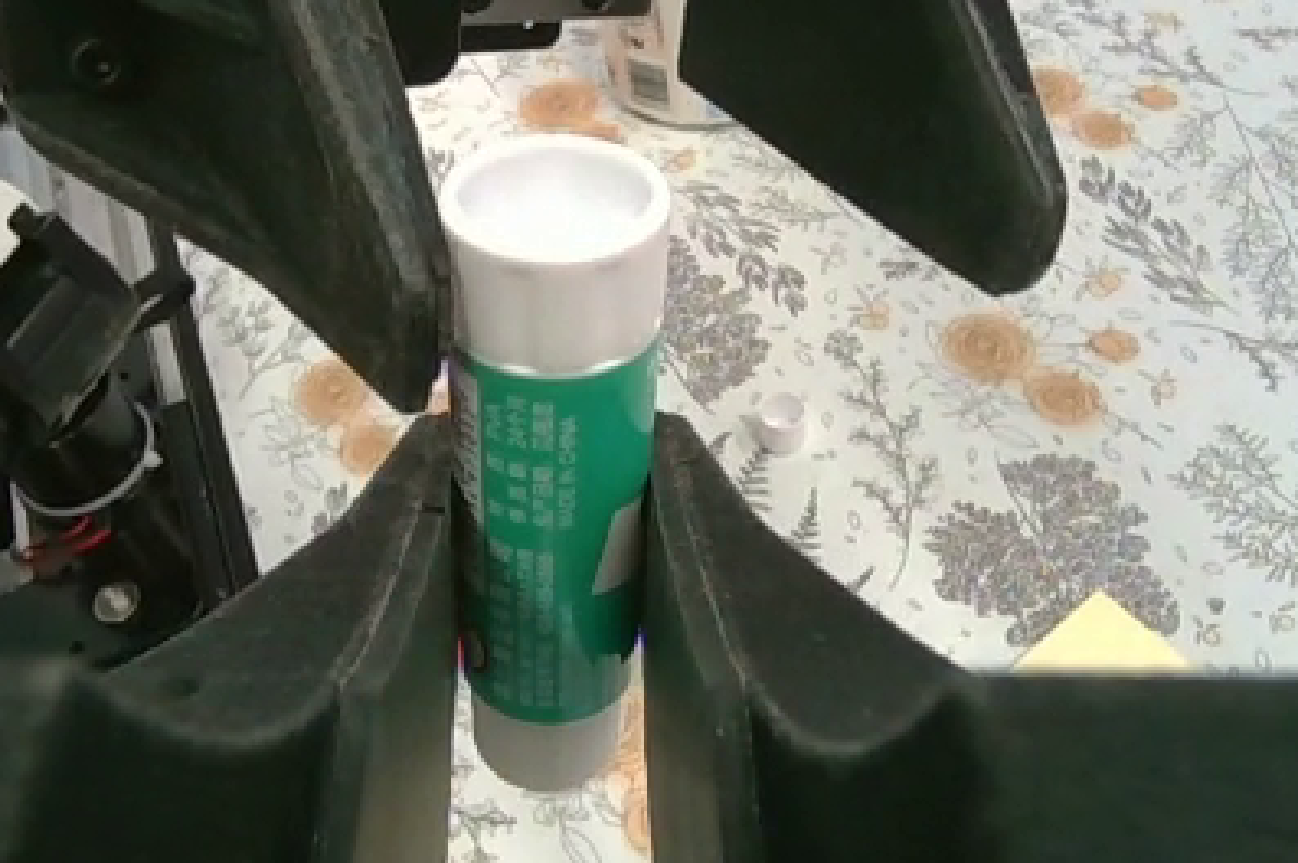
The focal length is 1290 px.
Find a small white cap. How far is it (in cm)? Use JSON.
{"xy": [783, 416], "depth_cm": 56.0}
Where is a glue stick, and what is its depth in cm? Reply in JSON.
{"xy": [557, 220], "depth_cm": 10.6}
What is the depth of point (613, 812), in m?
0.46
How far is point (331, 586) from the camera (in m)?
0.09
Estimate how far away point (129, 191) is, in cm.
14.0
